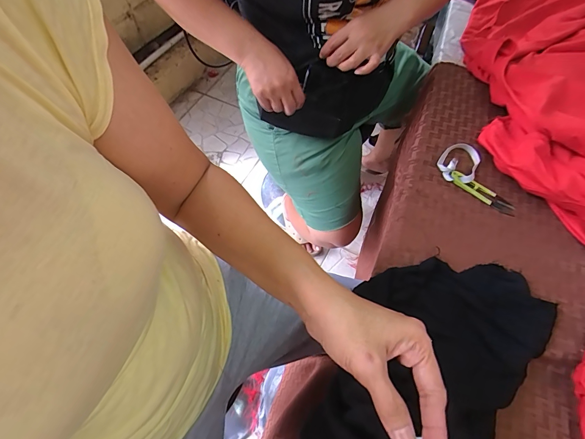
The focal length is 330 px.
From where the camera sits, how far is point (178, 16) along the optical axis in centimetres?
52.9

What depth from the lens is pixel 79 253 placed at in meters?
0.220

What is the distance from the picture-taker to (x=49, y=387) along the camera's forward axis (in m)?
0.208

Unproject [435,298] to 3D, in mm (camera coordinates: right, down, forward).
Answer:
(172, 95, 391)

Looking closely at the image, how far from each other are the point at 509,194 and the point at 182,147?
18.01 inches

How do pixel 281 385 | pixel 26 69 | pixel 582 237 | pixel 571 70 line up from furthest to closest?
pixel 281 385 > pixel 571 70 > pixel 582 237 > pixel 26 69

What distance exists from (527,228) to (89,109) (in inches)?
20.92

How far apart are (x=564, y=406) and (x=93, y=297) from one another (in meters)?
0.488

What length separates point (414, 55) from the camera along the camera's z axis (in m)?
0.830

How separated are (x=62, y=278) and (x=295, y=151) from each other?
544 millimetres

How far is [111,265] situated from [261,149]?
56.0cm

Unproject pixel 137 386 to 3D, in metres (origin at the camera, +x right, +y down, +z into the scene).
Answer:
(-0.142, 0.153, 0.302)

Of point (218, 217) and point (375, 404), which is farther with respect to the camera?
point (218, 217)

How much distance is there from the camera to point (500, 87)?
0.562m

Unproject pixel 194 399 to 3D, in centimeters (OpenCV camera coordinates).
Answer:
(-11.8, 21.7, 39.5)

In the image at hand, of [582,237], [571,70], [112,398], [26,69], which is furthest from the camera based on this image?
[571,70]

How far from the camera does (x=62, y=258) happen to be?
0.693 feet

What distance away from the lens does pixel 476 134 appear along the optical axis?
541mm

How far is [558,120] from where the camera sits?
1.507 ft

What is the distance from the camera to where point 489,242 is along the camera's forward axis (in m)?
0.443

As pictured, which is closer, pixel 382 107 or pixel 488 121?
pixel 488 121

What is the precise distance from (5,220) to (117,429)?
0.709ft
